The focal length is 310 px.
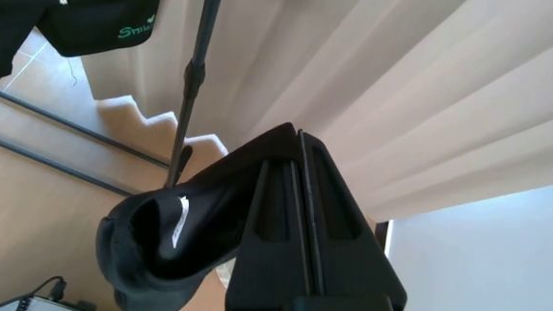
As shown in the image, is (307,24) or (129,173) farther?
(129,173)

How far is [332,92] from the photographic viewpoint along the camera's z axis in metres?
0.872

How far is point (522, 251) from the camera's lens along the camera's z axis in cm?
88.8

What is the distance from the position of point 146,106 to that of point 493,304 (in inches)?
54.80

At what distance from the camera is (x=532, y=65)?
60.4 centimetres

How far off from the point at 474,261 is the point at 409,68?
2.283 feet

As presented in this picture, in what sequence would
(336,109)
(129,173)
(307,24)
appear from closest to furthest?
(307,24) < (336,109) < (129,173)

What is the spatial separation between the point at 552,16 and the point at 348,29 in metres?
0.346

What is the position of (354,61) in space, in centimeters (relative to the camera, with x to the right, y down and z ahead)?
(18.7, -22.8, 75.3)

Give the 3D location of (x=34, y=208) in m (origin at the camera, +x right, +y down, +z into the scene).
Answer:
(-0.849, 0.186, 1.071)

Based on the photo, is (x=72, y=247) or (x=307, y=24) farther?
(x=72, y=247)

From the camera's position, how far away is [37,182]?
1.098 metres

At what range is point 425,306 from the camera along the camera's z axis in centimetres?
109.0

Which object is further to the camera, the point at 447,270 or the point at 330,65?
the point at 447,270

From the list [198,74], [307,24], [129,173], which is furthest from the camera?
[129,173]

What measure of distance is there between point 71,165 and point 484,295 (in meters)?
1.463

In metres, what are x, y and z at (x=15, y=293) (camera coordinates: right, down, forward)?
(-0.829, 0.439, 0.970)

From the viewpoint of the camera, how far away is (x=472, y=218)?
1066 mm

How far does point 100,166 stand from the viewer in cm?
119.6

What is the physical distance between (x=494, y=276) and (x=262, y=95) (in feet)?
2.916

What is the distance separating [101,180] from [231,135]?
1.733ft

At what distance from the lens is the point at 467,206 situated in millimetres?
1106

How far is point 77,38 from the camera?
2.118 feet
